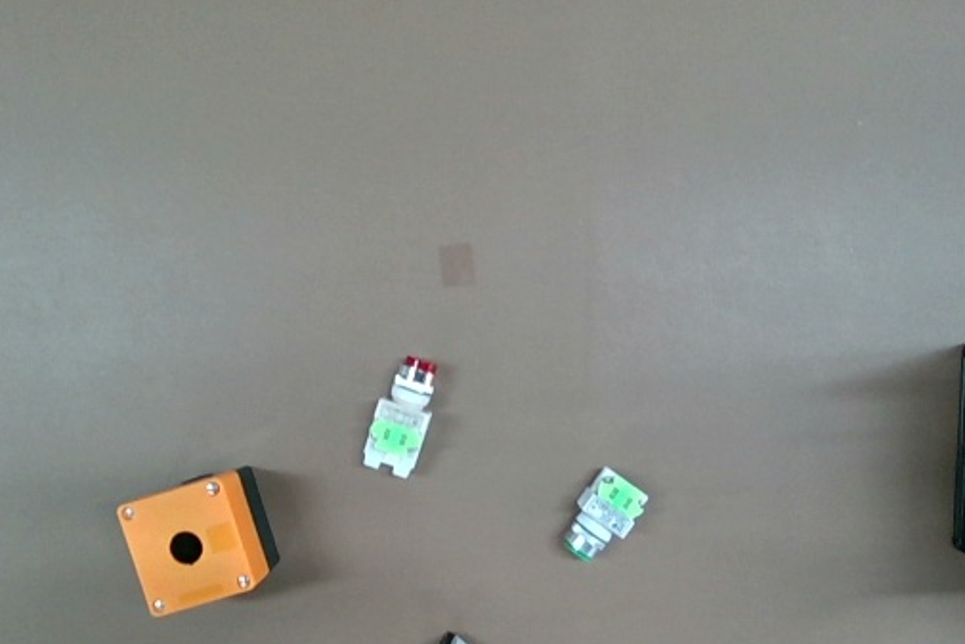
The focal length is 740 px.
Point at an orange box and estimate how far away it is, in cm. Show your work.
Position in the image: (199, 536)
Edge pixels: (135, 561), (266, 521)
Span in the image = sqrt((266 - 135)**2 + (561 - 521)**2) = 137 px
True span ~ 8.7 cm
Depth = focal length * true span / span in the image = 740 * 8.7 / 137 = 47.0 cm
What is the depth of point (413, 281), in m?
0.53
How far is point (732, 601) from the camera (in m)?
0.55
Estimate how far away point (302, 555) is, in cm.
54.2
